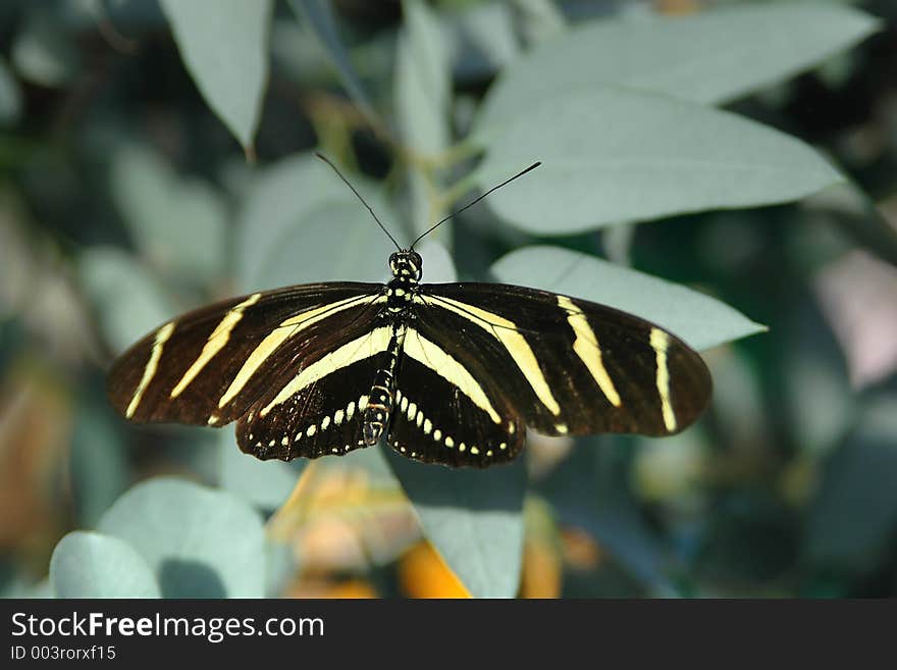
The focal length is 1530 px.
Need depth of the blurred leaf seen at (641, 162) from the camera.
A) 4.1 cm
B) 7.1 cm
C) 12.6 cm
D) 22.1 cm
D) 22.1 cm
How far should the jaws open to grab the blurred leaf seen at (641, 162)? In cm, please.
1.8 cm
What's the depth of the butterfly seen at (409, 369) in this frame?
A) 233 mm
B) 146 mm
A) 233 mm
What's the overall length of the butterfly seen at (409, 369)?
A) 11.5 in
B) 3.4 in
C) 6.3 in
B) 3.4 in
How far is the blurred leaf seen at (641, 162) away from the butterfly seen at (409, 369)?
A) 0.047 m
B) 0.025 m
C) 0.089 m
A) 0.047 m
